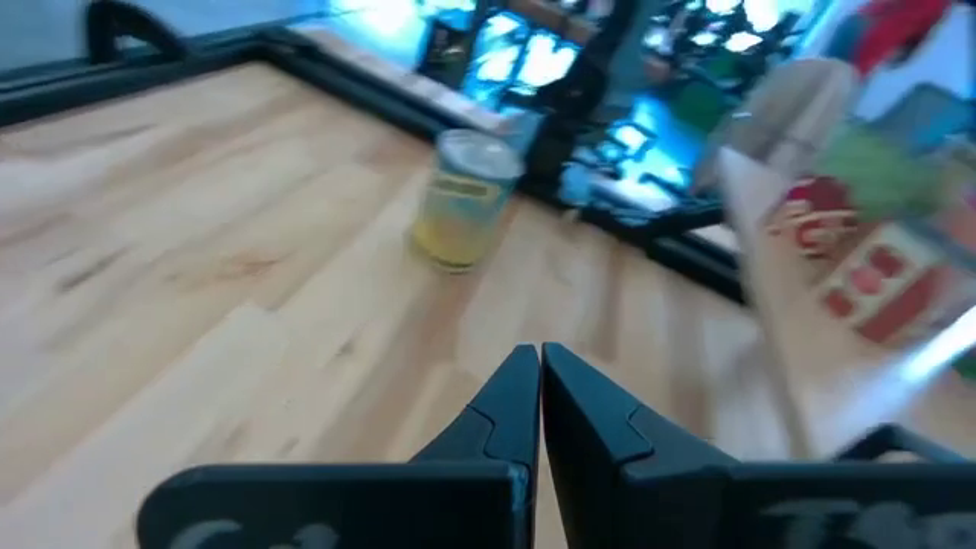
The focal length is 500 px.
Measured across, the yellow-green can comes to 6.1 centimeters.
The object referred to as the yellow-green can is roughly 11.6 centimeters long.
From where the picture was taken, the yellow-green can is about 36.9 centimeters away.
